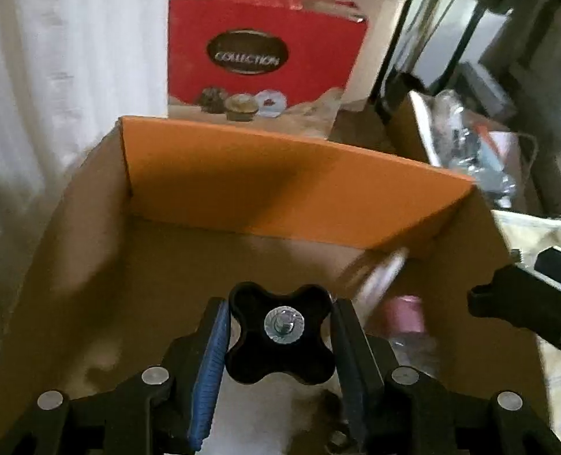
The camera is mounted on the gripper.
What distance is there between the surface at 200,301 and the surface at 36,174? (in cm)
17.1 cm

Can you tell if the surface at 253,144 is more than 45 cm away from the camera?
No

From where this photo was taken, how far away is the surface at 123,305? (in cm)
21.7 cm

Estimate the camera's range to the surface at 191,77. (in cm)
48.8 cm

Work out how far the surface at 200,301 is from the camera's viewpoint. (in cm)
23.0 cm

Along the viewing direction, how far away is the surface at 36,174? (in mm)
238 mm

